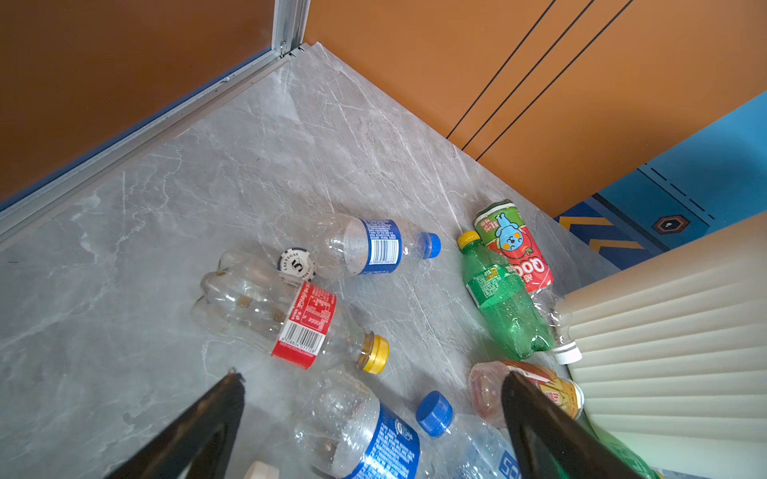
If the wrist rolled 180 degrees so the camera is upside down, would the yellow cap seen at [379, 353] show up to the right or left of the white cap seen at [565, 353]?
right
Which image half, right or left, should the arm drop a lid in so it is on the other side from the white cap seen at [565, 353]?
left
